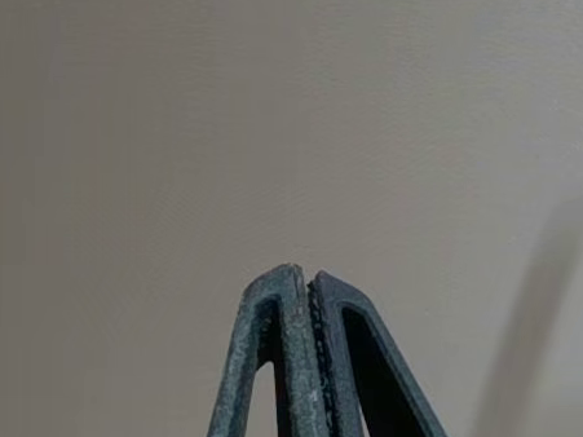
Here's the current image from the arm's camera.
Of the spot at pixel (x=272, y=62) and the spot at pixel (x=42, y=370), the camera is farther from the spot at pixel (x=42, y=370).
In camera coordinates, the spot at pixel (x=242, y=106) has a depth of 16.8 inches.
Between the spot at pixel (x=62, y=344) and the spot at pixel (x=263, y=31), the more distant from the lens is the spot at pixel (x=62, y=344).
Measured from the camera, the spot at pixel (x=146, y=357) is 20.0 inches away.
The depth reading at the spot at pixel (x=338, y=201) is 18.2 inches.
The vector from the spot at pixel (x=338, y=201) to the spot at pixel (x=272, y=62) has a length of 3.4 inches.
